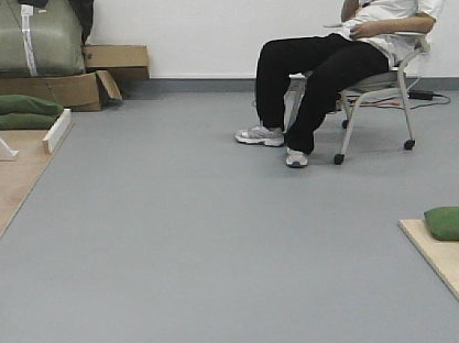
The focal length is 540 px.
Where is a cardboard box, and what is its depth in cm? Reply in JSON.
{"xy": [124, 62], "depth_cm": 387.6}
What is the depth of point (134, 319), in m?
1.659
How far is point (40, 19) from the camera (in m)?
3.598
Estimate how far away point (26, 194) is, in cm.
248.6
